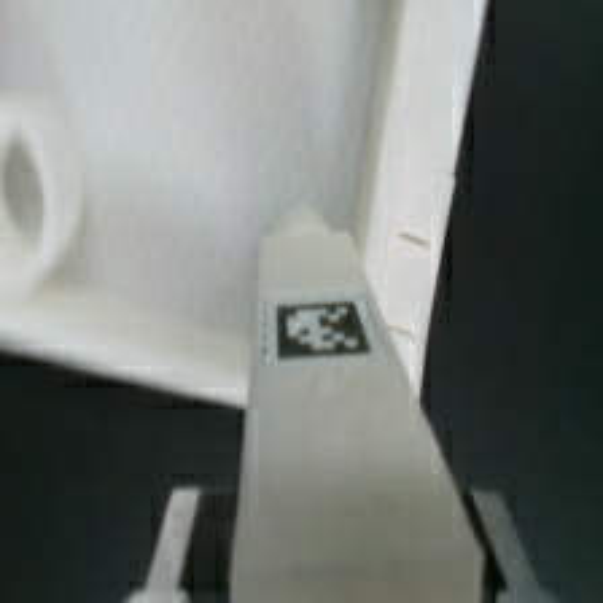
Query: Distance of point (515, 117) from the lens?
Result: Along the camera's viewing axis, point (515, 117) is 18.1 centimetres out.
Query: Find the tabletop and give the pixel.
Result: (189, 257)
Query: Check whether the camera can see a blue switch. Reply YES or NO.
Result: NO
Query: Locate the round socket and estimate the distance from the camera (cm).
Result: (25, 184), 16.1 centimetres
